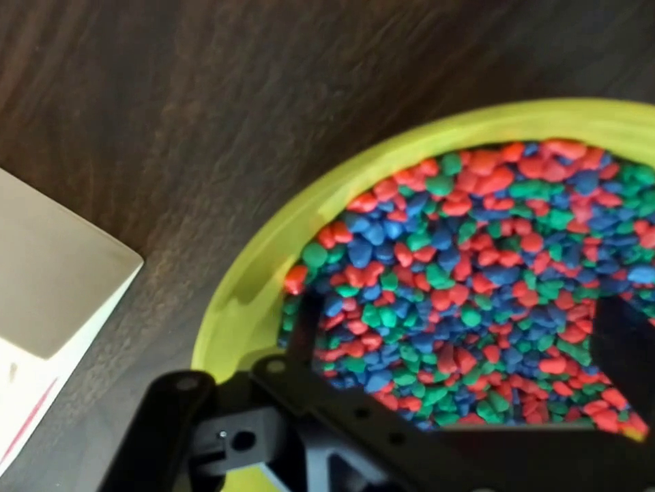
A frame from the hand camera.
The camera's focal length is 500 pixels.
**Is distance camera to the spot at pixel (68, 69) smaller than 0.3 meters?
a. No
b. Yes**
b. Yes

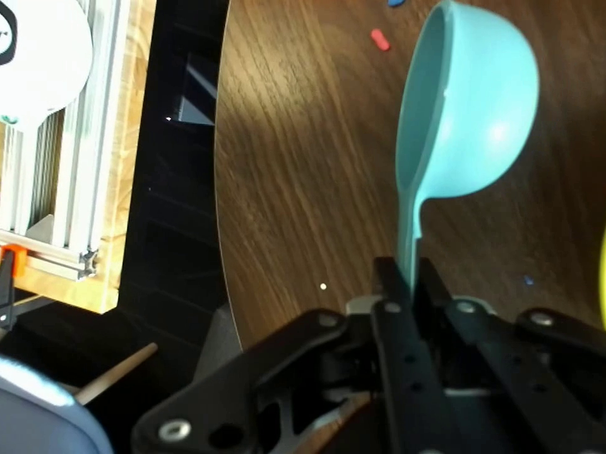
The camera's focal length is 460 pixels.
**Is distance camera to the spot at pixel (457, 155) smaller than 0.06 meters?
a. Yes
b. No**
b. No

